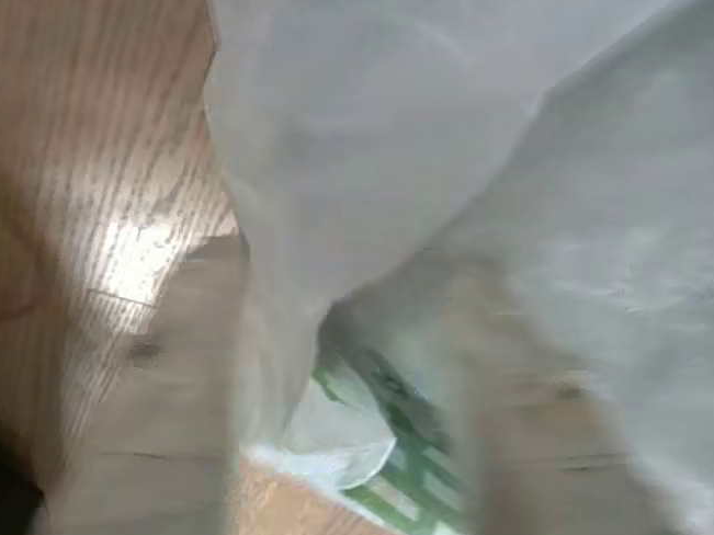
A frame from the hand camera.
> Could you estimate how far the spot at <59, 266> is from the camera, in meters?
About 0.455 meters
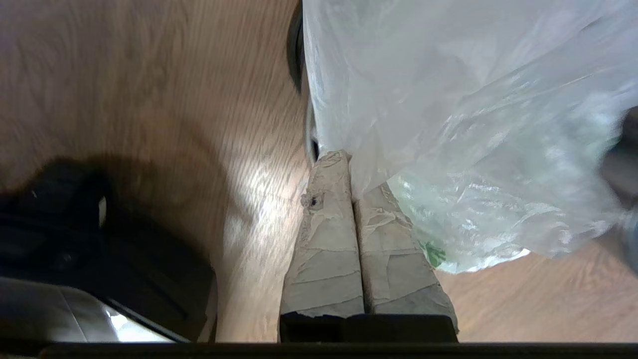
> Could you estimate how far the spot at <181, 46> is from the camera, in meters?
About 0.447 meters
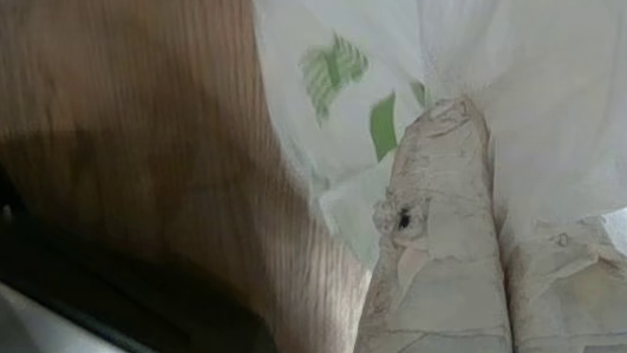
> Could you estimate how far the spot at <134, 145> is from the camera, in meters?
About 0.686 meters
